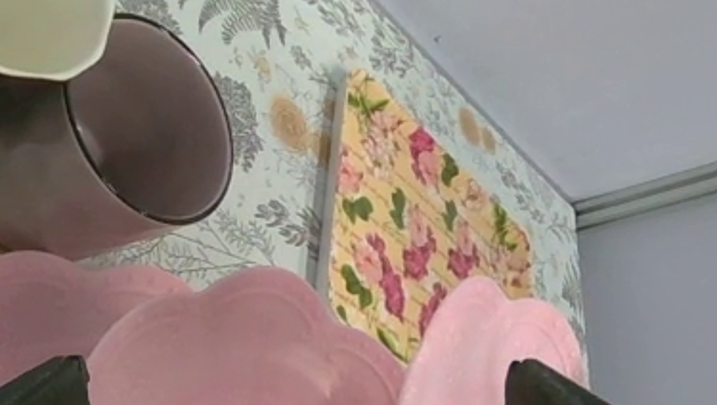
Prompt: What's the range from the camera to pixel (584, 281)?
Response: 39.5 in

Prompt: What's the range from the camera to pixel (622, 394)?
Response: 36.0 in

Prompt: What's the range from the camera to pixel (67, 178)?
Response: 11.9 in

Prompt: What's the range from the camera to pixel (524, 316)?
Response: 9.8 in

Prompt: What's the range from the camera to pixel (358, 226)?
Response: 23.0 in

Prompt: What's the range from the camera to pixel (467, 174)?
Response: 29.7 in

